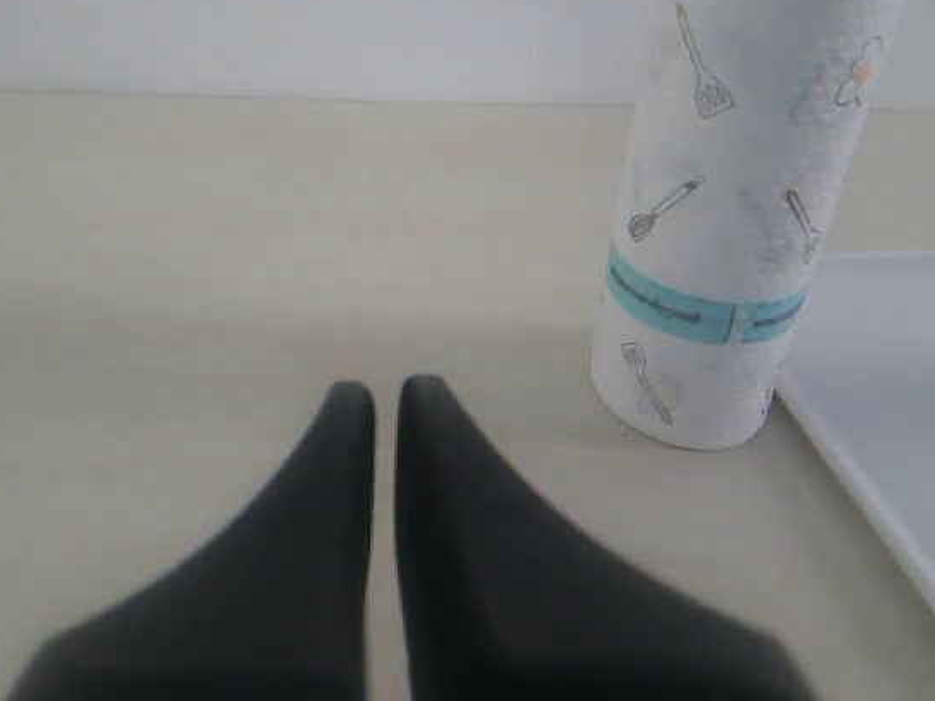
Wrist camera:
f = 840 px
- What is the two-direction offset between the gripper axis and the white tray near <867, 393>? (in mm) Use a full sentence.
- To center the white tray near <867, 393> on the tool axis, the gripper moves 218 mm right and 123 mm down.
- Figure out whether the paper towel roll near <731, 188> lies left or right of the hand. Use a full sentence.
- The side of the gripper that the paper towel roll near <731, 188> is on is the right.
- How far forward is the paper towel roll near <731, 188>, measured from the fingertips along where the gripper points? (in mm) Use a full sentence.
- Projected onto the approach axis, the distance from the fingertips to the paper towel roll near <731, 188> comes to 188 mm.
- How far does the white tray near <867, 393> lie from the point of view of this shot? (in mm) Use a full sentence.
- The white tray near <867, 393> has a depth from the camera of 386 mm.
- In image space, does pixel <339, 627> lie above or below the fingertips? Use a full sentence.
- Pixel <339, 627> appears below the fingertips in the picture.
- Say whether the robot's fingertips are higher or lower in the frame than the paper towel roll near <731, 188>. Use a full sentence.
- In the frame, the robot's fingertips appear lower than the paper towel roll near <731, 188>.
